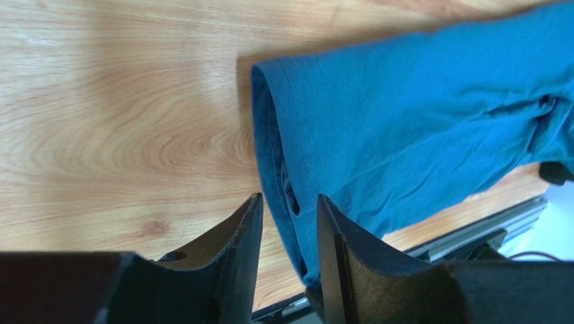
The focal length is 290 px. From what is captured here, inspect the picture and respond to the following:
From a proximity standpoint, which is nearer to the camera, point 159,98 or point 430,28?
point 159,98

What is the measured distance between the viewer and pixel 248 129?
0.587 ft

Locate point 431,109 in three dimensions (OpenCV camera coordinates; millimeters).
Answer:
(114, -45, 237)

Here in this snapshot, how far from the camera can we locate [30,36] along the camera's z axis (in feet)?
0.365

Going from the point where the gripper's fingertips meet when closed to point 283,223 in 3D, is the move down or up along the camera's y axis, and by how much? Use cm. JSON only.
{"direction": "down", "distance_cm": 2.3}

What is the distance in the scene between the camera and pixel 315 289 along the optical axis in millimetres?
234

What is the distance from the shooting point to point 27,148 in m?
0.126

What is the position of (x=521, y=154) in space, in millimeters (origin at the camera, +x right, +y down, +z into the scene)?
(303, -13, 378)

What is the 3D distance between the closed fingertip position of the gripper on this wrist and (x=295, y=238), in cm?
7.3

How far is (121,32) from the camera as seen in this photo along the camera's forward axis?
0.410ft

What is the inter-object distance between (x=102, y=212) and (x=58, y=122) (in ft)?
0.170

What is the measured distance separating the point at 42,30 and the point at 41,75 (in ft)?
0.057

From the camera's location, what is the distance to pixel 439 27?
0.227 metres

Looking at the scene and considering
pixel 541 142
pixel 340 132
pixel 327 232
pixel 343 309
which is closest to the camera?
pixel 343 309

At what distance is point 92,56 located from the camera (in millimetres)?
124

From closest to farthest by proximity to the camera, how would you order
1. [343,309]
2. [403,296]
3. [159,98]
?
[403,296]
[343,309]
[159,98]

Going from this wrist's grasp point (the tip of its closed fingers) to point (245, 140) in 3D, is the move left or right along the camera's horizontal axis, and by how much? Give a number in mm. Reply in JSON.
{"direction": "left", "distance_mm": 28}

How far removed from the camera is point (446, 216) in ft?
1.305

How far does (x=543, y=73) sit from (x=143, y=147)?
0.393m

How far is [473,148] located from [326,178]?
220 millimetres

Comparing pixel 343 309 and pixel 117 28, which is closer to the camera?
pixel 343 309

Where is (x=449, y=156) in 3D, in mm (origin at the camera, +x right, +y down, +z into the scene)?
(164, -9, 301)

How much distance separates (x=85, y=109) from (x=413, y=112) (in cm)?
21.3

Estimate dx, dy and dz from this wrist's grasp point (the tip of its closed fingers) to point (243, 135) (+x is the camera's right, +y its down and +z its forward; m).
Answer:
(-0.029, -0.036, 0.030)

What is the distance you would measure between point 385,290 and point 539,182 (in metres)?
0.705

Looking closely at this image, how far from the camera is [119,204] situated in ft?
0.517
